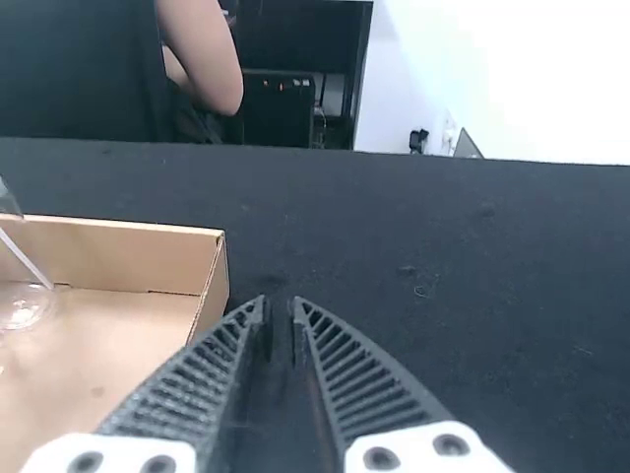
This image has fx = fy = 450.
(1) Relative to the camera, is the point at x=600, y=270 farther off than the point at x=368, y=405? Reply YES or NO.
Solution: YES
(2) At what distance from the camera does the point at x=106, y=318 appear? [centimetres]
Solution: 25 centimeters
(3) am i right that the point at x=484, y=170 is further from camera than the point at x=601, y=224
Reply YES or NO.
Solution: YES
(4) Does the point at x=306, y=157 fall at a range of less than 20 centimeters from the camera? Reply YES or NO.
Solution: NO
